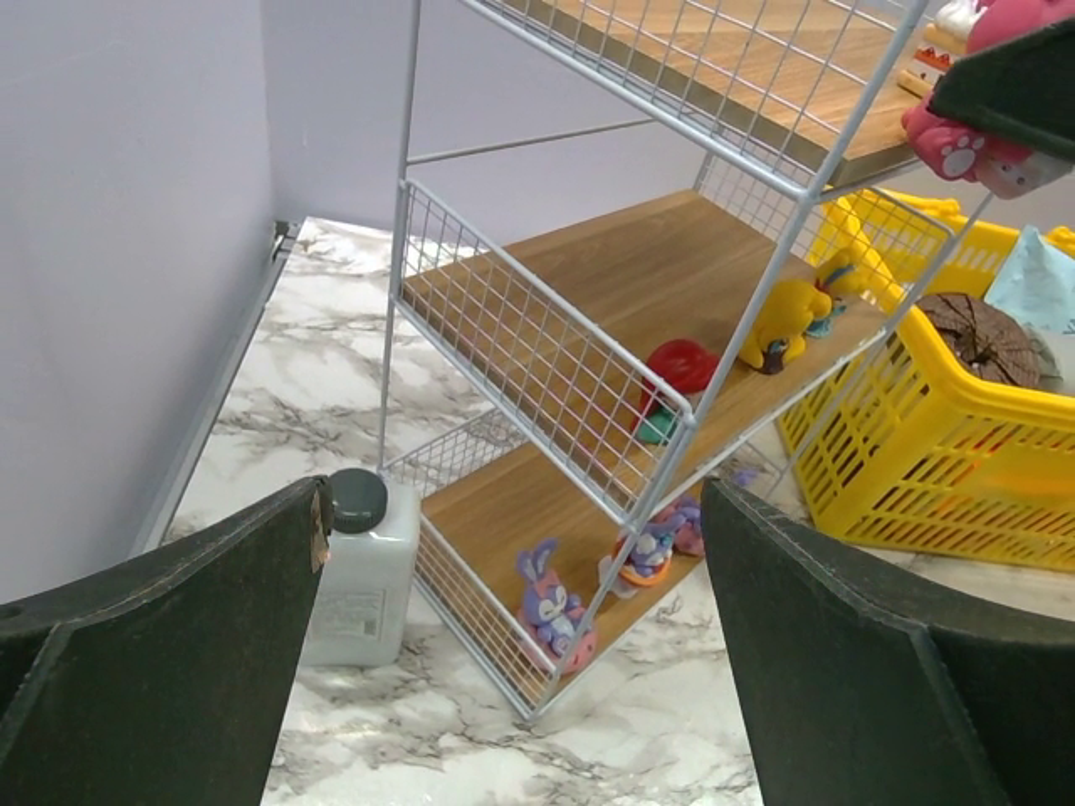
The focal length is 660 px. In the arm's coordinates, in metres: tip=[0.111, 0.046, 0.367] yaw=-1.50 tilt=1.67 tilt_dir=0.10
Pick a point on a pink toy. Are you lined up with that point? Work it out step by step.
Pink toy: pixel (949, 146)
Going straight down, the gripper lands: below the image
Error right in the image ≈ 0.113 m
Error up in the image ≈ 0.098 m
Image right, in the arm's axes = (cos(yaw), sin(yaw)) = (cos(-1.50), sin(-1.50)) = (0.071, -0.997)
Image up, in the arm's axes = (-sin(yaw), cos(yaw)) = (0.997, 0.071)
Move = error right × image right + error up × image up = 0.113 × (0.071, -0.997) + 0.098 × (0.997, 0.071) = (0.106, -0.106) m
New position = tip + move = (0.111, 0.046) + (0.106, -0.106) = (0.217, -0.060) m
Length of the move = √(0.106² + (-0.106)²) = 0.150 m
Lined up (within 0.02 m)? 0.150 ≥ 0.02, so no
